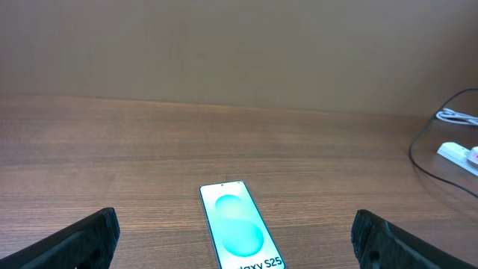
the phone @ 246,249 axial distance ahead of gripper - 11.9 centimetres
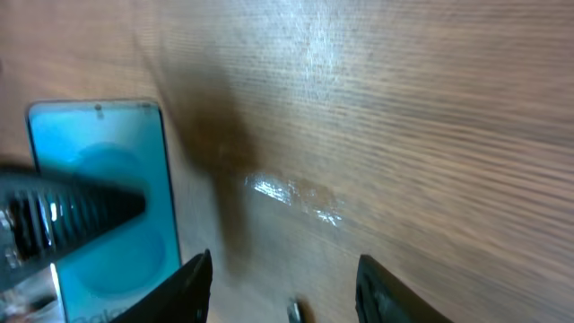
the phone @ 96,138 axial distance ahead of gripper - 6.9 centimetres
